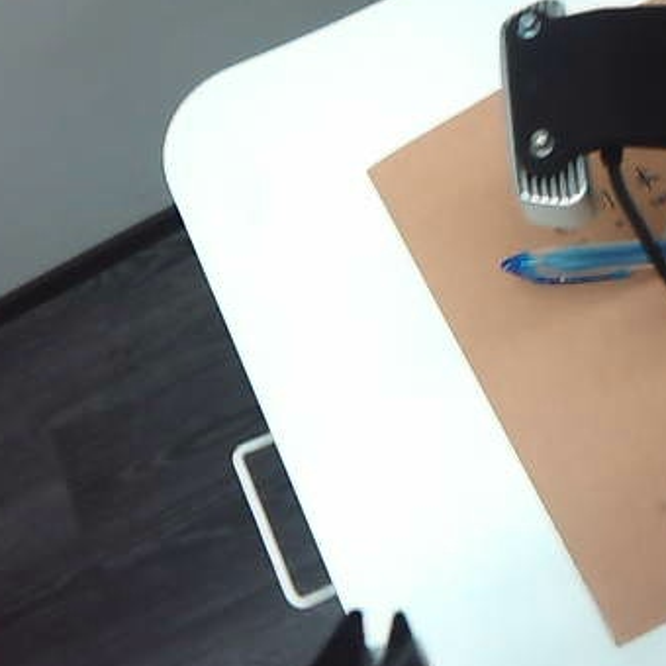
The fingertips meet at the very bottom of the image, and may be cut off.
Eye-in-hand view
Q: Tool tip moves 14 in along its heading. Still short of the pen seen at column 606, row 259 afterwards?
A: no
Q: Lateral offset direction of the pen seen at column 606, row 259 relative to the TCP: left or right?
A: right
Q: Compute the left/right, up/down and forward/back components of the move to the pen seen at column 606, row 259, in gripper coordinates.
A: 2.7 in right / 3.7 in down / 10.8 in forward
